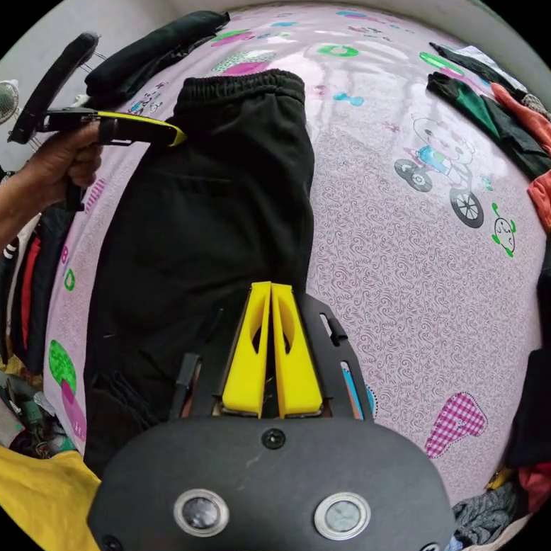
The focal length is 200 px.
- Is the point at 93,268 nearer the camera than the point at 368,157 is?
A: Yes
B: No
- B
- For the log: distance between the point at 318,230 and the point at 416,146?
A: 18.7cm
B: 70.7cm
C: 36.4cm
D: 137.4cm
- A
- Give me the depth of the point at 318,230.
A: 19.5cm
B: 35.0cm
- A
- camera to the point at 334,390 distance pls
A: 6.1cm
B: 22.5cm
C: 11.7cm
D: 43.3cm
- A
